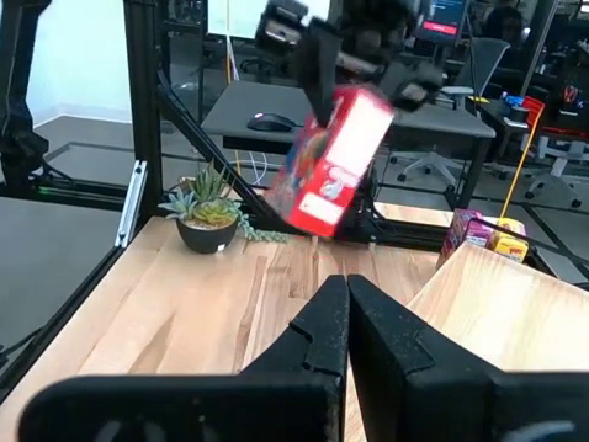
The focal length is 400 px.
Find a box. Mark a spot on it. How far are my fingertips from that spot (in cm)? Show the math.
Where the fingertips would meet: pixel (350, 290), depth: about 10.9 cm
Box: pixel (308, 196), depth: about 32.8 cm
Ahead = object depth - fingertip depth = 32.8 - 10.9 = 21.9 cm
Right of the fingertips: about -1.3 cm
Down from the fingertips: about -4.0 cm
Total distance = sqrt(ahead^2 + right^2 + down^2) = sqrt(21.9^2 + (-1.3)^2 + (-4.0)^2) = 22.3 cm
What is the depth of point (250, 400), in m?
0.034
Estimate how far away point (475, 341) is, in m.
0.359
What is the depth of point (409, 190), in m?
3.086
